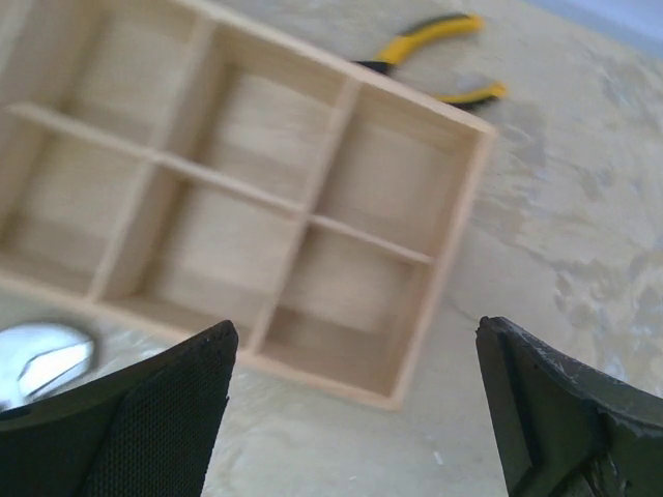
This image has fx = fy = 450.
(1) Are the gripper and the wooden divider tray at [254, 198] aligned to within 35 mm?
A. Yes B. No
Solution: B.
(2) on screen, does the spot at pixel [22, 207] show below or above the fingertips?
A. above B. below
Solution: A.
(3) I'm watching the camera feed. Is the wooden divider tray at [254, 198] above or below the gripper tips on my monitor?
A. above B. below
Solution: A.
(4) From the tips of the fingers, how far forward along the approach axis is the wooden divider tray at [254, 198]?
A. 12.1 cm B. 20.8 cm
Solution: A.
